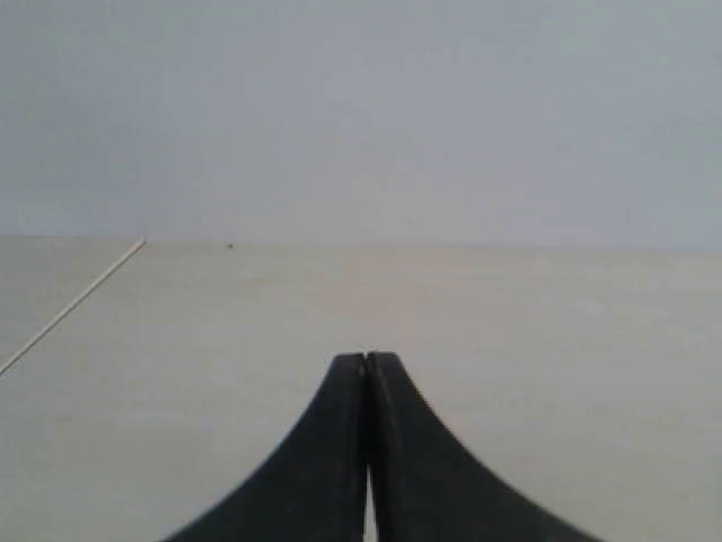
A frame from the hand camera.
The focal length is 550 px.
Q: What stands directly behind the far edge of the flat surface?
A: A plain bluish-grey wall
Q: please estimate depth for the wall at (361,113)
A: Approx. 59.7 cm
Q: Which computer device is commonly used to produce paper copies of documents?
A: A printer
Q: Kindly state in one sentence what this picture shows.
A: The picture shows a dark two-fingered gripper over a nearly empty beige surface with a plain wall behind it.
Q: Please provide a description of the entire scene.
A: A flat, pale beige surface extends toward a plain bluish-grey wall. Two dark gripper fingers meet at the bottom centre of the view, and a thin, light-coloured line runs diagonally along the left side. The surface is otherwise almost empty, apart from a tiny dark speck near its far edge.
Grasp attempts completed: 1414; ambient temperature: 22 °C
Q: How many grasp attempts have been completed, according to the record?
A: 1414 grasp attempts
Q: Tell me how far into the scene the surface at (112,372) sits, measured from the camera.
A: Approx. 47.6 cm
